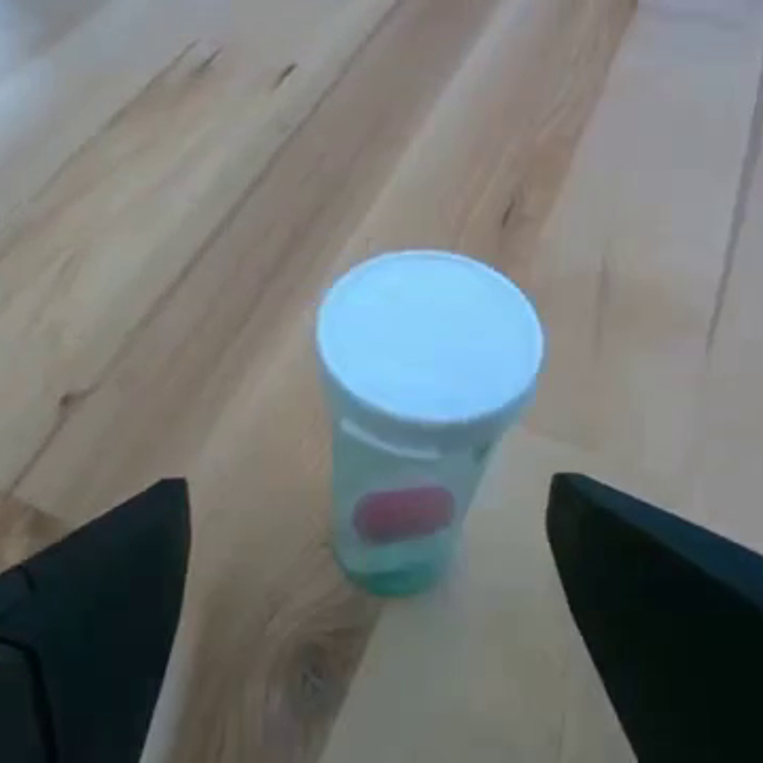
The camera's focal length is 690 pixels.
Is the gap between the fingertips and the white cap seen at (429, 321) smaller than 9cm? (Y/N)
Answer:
Y
